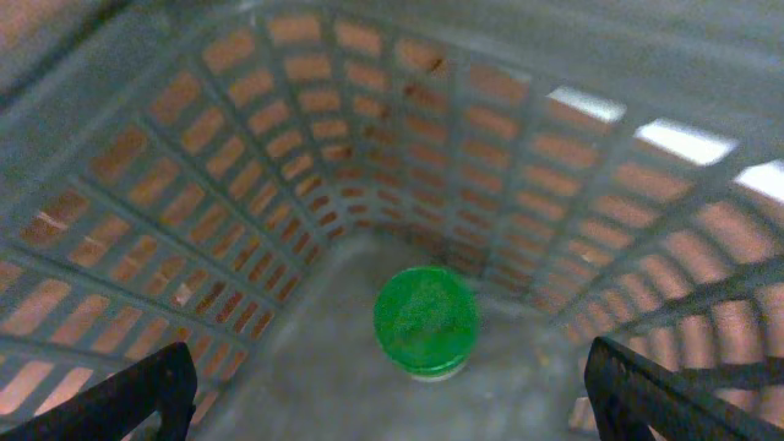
Side to side, the width of the green-lidded container is about 7 cm.
